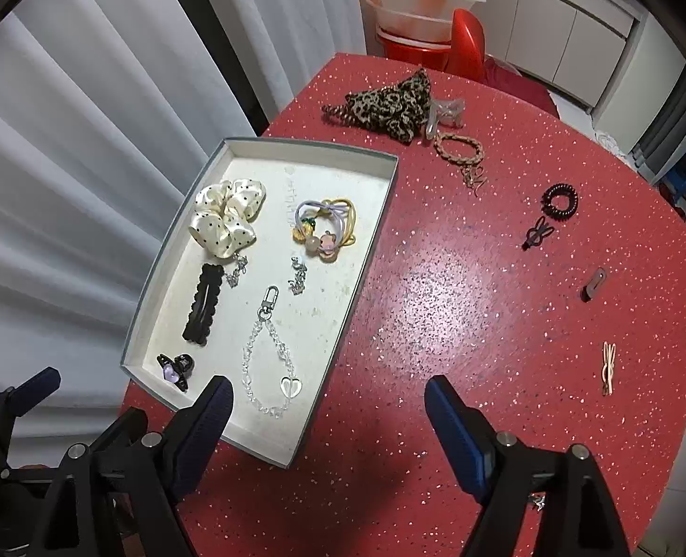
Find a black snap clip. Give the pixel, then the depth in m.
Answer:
(200, 307), 0.265 m

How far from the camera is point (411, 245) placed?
26.8 centimetres

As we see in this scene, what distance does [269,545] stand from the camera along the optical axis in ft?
0.611

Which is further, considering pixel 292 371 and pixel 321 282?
pixel 321 282

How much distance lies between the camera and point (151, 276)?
0.259 metres

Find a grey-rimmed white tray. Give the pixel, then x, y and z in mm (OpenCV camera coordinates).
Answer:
(359,284), at (13, 5, 234)

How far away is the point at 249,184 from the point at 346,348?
205 mm

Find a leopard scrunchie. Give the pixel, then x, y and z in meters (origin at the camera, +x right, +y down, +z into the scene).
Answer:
(390, 105), at (0.058, -0.206, 0.296)

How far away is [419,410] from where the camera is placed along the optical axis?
0.722 ft

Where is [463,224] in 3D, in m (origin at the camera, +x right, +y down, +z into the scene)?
(0.120, -0.056, 0.269)

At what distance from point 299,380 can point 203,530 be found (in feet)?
0.708

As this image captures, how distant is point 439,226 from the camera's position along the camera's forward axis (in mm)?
271

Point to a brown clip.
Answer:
[593,284]

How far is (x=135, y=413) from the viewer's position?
0.113 meters

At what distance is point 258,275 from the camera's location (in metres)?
0.272

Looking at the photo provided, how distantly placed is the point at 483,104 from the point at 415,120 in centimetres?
14.5

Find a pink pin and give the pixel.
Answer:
(609, 366)

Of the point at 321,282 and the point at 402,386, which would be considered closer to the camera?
the point at 402,386

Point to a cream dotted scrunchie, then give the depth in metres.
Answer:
(226,218), 0.264 metres

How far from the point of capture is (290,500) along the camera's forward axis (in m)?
0.204

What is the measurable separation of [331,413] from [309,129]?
1.072 feet

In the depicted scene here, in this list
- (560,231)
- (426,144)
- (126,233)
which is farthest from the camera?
(126,233)

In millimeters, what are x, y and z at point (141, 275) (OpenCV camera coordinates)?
(-358, -13, 428)
